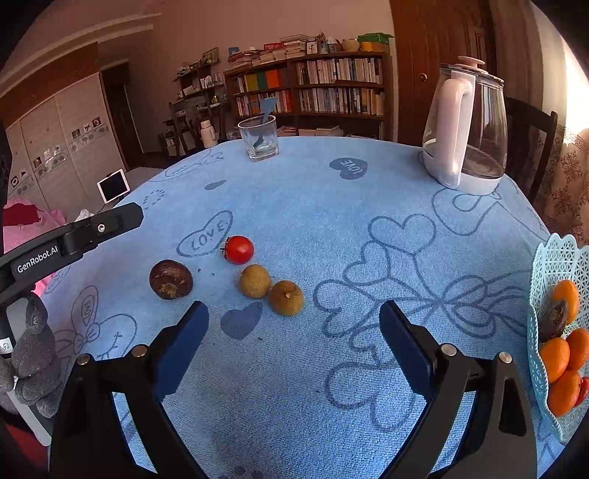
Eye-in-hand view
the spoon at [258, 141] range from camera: 0.391m
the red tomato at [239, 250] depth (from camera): 0.206m
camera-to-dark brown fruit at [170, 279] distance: 0.174m
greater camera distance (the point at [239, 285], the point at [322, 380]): the point at [239, 285]
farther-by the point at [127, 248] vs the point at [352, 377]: 0.134m
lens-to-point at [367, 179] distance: 0.301m
